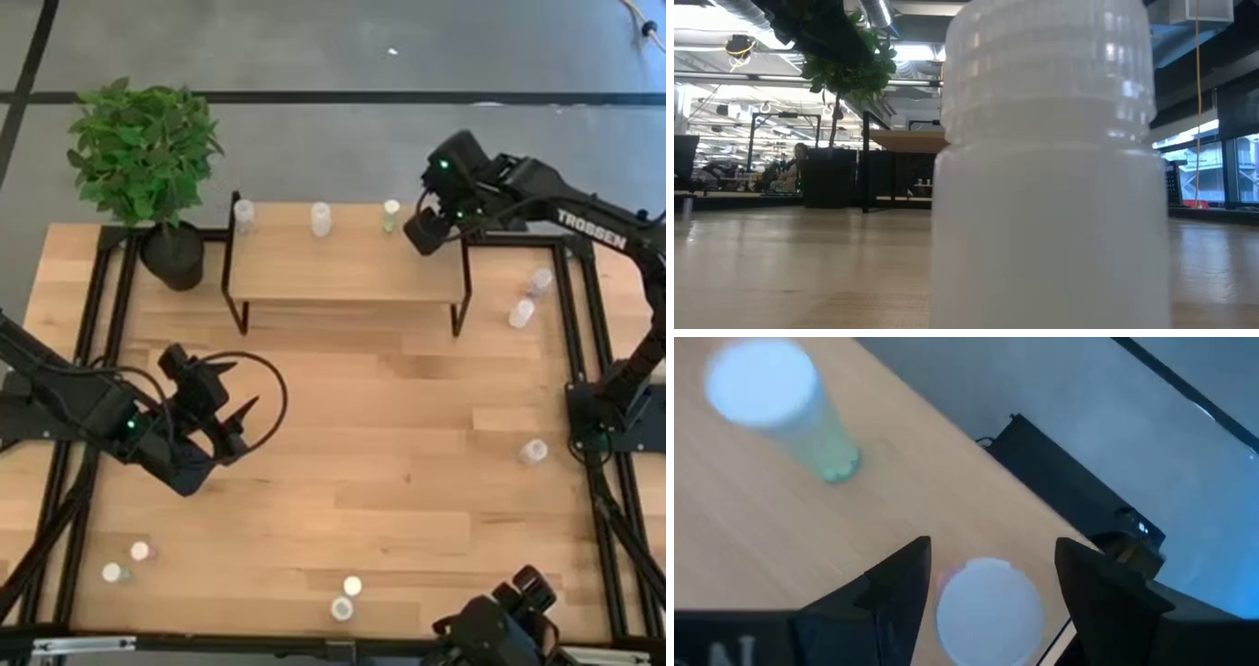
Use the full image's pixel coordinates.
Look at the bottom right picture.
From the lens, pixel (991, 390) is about 713 mm away.
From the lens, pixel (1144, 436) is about 724 mm away.
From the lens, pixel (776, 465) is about 132 mm away.
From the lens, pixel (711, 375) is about 72 mm away.
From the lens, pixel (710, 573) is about 120 mm away.
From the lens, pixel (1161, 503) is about 690 mm away.
